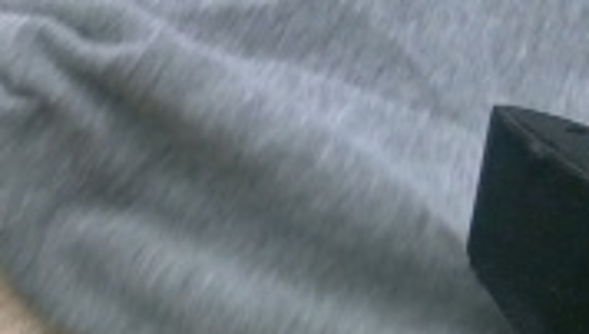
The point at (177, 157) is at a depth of 10.6 centimetres.
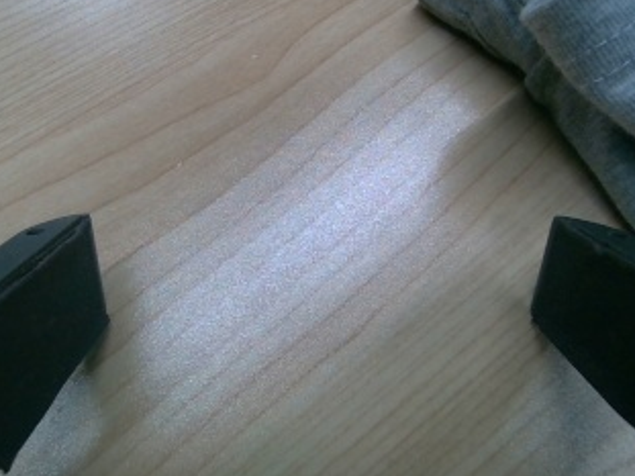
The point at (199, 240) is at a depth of 10.3 centimetres.
